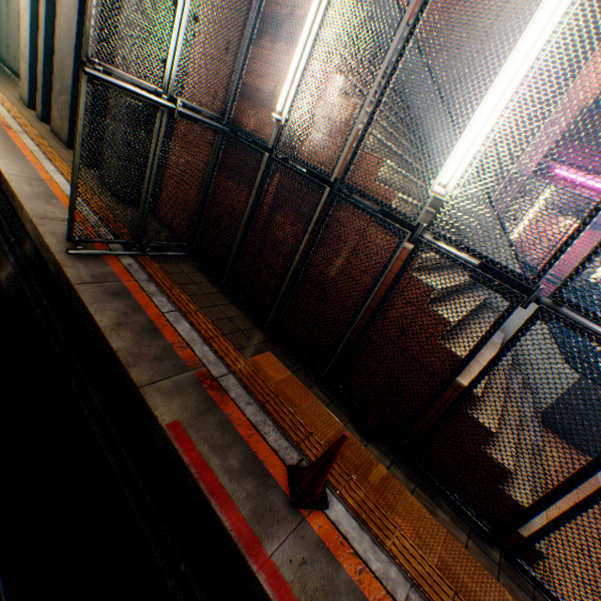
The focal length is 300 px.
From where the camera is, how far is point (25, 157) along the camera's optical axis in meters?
6.98

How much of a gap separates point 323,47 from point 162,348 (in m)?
4.57

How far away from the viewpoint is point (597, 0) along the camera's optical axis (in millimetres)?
8156

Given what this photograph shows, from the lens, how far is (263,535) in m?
2.52

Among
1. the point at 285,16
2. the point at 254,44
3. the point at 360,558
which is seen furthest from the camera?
the point at 254,44

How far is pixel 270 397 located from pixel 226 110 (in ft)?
15.8

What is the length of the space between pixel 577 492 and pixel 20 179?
37.4 feet

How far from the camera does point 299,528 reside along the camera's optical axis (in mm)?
2680

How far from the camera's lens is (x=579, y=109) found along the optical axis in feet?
39.1

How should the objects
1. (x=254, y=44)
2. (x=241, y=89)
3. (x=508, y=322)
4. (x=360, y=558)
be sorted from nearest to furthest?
(x=360, y=558) → (x=254, y=44) → (x=241, y=89) → (x=508, y=322)

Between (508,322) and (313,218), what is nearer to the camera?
(313,218)

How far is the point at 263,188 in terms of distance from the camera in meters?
4.69

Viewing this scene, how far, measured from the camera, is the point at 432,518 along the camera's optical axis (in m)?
3.31

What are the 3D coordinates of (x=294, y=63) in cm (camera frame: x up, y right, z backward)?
(311, -8, -394)

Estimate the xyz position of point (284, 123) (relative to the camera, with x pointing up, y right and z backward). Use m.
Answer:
(2.52, -0.23, -4.27)

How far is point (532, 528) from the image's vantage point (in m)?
3.44

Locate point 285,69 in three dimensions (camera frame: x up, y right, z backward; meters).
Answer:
(3.23, -0.22, -4.21)

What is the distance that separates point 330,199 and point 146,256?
3527 mm

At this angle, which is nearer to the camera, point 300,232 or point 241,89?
point 300,232

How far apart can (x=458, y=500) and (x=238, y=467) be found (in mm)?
2520

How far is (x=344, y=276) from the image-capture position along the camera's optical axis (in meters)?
3.99

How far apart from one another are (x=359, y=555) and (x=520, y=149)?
11.7 meters
